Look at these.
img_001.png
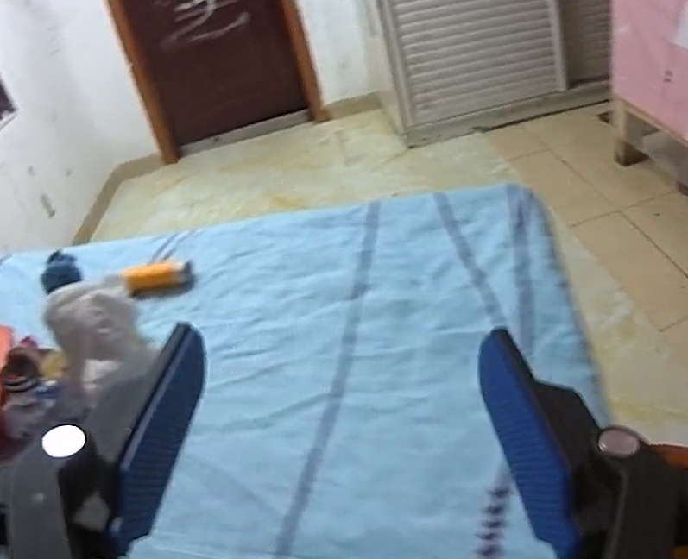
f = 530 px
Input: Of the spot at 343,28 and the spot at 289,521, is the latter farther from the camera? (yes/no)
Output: no
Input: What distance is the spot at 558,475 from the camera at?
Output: ~75 mm
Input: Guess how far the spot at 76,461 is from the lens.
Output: ~72 mm
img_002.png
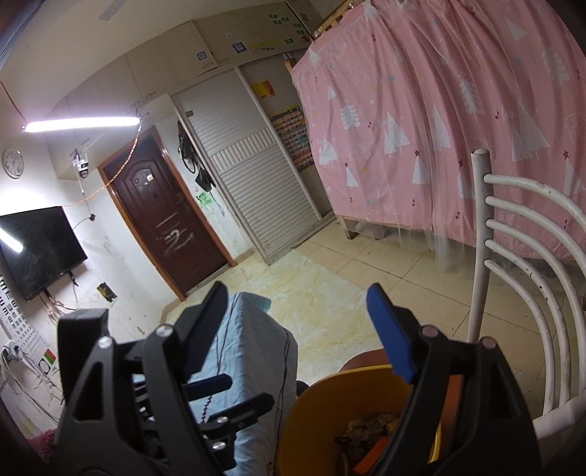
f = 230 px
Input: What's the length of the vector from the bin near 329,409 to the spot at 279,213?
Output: ~2056 mm
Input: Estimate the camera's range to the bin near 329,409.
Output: ~298 mm
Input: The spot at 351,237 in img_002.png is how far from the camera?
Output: ~1971 mm
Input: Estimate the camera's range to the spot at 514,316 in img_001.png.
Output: ~257 mm
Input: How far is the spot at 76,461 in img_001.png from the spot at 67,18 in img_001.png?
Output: ~2802 mm
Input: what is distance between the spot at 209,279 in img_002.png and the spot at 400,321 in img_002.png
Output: ~2919 mm
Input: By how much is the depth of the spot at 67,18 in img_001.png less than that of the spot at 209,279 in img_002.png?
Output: 533 mm
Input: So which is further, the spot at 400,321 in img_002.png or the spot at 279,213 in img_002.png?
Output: the spot at 279,213 in img_002.png
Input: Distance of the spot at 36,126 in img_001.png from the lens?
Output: ~1891 mm
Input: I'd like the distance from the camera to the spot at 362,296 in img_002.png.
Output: ~1310 mm
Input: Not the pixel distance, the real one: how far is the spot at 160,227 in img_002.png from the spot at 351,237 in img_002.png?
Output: ~2211 mm
